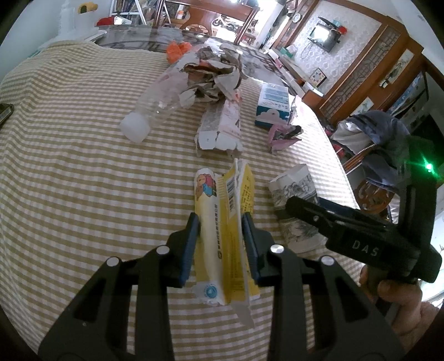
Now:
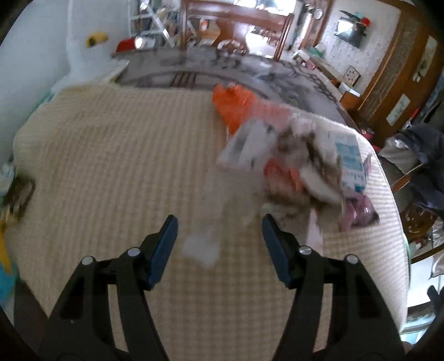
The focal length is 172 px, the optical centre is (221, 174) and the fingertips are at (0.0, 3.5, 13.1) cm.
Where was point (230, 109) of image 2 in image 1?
[178, 56]
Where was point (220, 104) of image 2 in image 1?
[171, 53]
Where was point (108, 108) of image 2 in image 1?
[85, 57]
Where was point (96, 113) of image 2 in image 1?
[74, 60]
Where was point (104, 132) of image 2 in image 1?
[80, 71]
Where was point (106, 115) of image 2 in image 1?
[82, 61]
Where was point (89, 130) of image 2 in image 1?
[68, 70]
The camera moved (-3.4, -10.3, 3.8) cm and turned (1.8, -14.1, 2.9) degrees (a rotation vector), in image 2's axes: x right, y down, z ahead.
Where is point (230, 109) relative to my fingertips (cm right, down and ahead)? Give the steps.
In image 1: (178, 56)
Lens distortion: too large to triangulate
Estimated depth ≈ 21.1 cm
Right of the camera ≈ 1.1 cm
Down from the camera ≈ -8.4 cm
From the fingertips = (right, down, depth) − fingertips = (1.1, -8.4, 21.1) − (0.0, 3.5, 13.1) = (1.1, -11.9, 8.0) cm
Between the fingers? no
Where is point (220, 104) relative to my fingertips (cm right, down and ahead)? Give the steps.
In image 1: (171, 53)
Lens distortion: too large to triangulate
Estimated depth ≈ 21.3 cm
Right of the camera ≈ -0.1 cm
Down from the camera ≈ -9.2 cm
From the fingertips = (right, down, depth) − fingertips = (-0.1, -9.2, 21.3) − (0.0, 3.5, 13.1) = (-0.1, -12.7, 8.2) cm
Between the fingers? no
